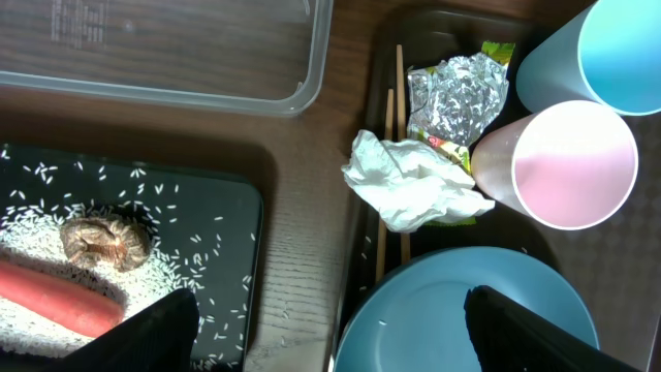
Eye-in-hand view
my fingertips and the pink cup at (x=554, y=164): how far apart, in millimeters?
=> 225
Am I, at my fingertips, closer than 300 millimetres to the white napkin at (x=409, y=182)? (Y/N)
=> Y
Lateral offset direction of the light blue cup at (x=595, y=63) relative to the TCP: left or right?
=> right
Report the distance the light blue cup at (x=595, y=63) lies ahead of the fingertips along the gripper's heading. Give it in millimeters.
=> 196
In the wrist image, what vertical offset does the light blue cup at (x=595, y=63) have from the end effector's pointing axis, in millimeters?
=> up: 45
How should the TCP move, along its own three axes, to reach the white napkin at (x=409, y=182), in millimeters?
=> right: 56; down: 33; forward: 151
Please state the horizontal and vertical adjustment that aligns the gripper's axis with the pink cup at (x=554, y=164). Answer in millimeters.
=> right: 162; down: 21
